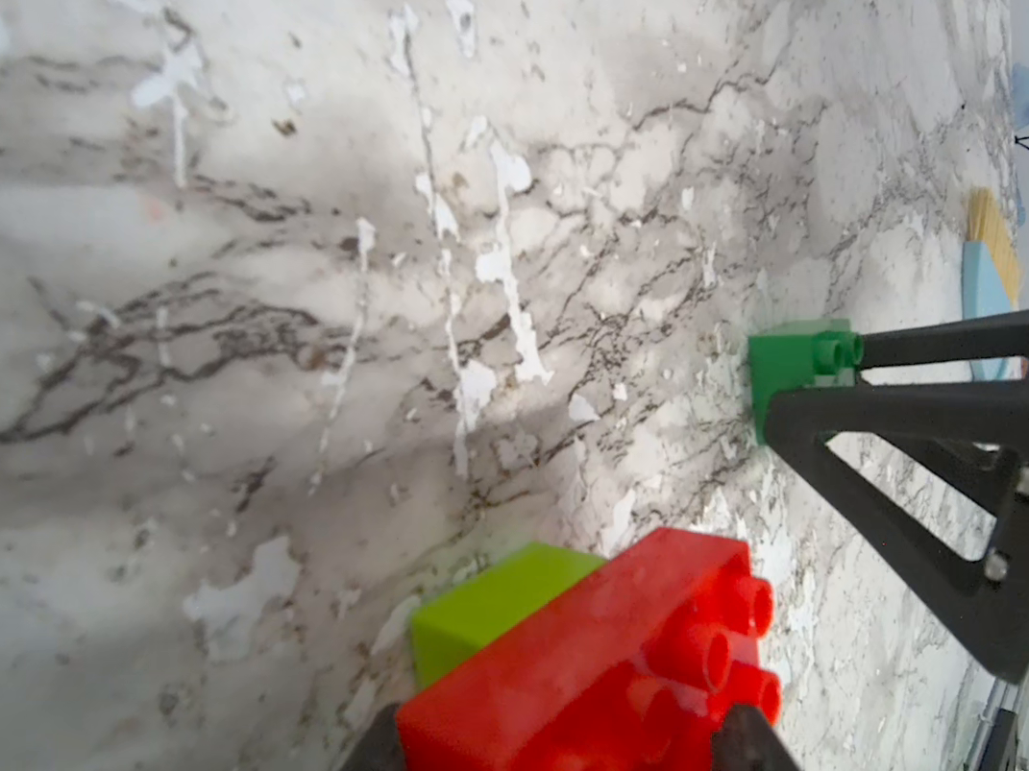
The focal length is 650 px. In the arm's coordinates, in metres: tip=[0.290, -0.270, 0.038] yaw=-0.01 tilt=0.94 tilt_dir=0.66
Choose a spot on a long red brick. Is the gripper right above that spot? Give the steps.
Long red brick: pixel (589, 705)
Going straight down, the gripper lands at: (556, 730)
Offset right in the picture ≈ -0.011 m (measured parallel to the ground, though from here the point appears right of the landing spot)
Offset up in the picture ≈ 0.012 m
Picture right, in the arm's axes = (cos(yaw), sin(yaw)) = (cos(-0.01), sin(-0.01)) = (1.000, -0.010)
Picture up, in the arm's axes = (-sin(yaw), cos(yaw)) = (0.010, 1.000)
Move = offset right × picture right + offset up × picture up = -0.011 × (1.000, -0.010) + 0.012 × (0.010, 1.000) = (-0.011, 0.012) m
Goal = tip + move = (0.290, -0.270) + (-0.011, 0.012) = (0.279, -0.258) m
Length of the move = √((-0.011)² + 0.012²) = 0.016 m
Lined up (within 0.02 m)? 0.016 < 0.02, so yes
